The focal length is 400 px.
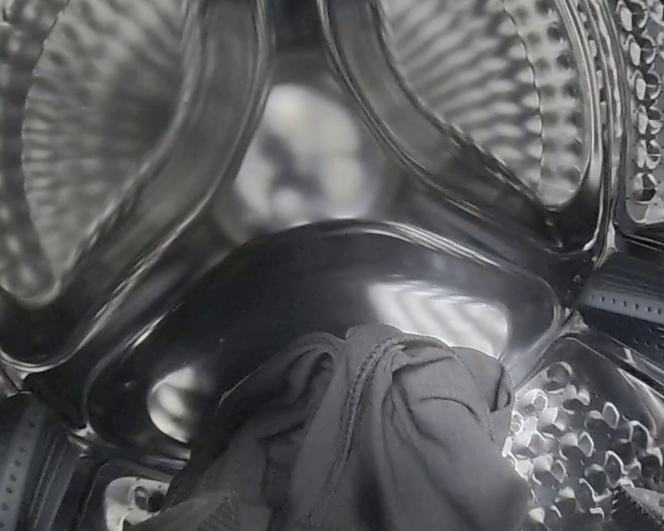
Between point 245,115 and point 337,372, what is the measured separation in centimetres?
13.8

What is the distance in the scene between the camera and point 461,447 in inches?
5.65

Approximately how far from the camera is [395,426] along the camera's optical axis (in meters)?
0.15

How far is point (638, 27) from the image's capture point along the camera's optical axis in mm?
200

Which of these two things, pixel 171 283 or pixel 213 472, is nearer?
pixel 213 472

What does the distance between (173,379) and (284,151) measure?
0.591ft

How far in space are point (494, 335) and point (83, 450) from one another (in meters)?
0.33

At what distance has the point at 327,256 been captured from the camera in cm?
24.8

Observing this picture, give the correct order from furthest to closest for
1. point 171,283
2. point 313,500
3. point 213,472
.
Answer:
point 171,283
point 213,472
point 313,500

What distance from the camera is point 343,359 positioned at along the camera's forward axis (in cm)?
17.0

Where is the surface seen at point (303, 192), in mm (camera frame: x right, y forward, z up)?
(-17, 225, 41)

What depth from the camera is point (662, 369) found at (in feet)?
0.65

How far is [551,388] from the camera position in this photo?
0.28 metres

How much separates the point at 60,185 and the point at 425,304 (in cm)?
25.5

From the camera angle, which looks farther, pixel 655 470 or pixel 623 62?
pixel 623 62

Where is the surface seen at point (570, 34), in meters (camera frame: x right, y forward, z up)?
(0.183, 0.258, 0.193)

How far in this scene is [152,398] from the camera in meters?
0.28
